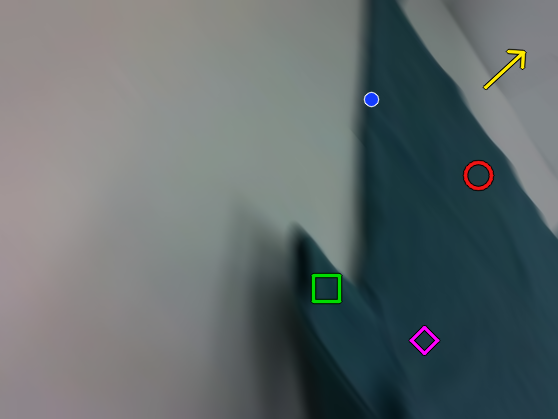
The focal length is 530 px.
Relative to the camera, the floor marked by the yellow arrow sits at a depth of 88.1 centimetres.
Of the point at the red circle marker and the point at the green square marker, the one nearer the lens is the point at the green square marker.
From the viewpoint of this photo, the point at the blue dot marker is 41.4 centimetres away.
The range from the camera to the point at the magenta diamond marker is 31.8 centimetres.
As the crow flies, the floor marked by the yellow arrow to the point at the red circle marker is 42.7 centimetres.
